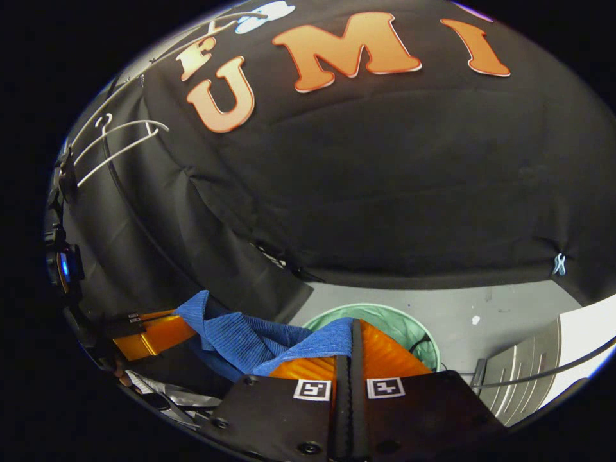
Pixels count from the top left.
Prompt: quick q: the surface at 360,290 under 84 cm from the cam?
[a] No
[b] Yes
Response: [a] No

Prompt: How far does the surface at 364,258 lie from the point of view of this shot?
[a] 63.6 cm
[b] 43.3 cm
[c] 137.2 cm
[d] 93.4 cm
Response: [d] 93.4 cm

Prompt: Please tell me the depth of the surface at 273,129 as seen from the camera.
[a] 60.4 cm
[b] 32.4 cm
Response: [a] 60.4 cm

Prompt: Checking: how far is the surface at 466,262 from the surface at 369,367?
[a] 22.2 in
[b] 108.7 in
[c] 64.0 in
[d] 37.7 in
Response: [d] 37.7 in

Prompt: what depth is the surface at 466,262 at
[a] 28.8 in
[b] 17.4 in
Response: [a] 28.8 in

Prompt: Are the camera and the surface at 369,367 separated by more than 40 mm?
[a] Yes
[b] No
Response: [a] Yes

